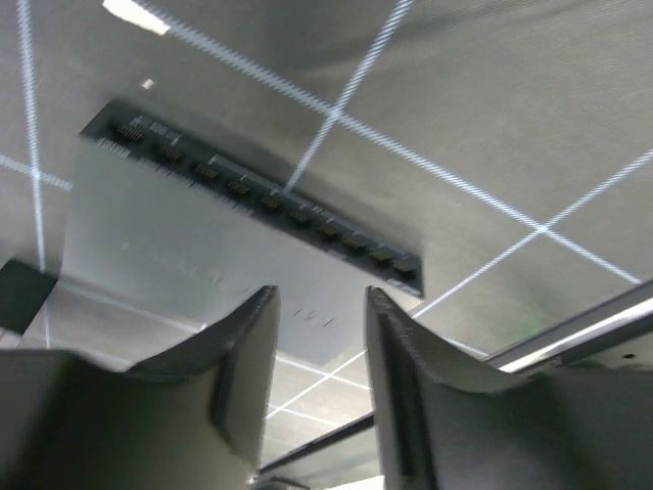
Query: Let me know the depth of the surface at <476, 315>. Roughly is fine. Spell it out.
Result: Two hundred forty millimetres
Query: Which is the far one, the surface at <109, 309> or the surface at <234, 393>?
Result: The surface at <109, 309>
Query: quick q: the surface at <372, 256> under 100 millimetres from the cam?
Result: No
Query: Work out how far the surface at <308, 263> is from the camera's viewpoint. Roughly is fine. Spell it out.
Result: One hundred eighty millimetres
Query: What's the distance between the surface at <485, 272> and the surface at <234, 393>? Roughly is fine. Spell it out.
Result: One hundred sixty-seven millimetres
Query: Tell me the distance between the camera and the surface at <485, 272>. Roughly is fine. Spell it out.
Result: Two hundred nine millimetres
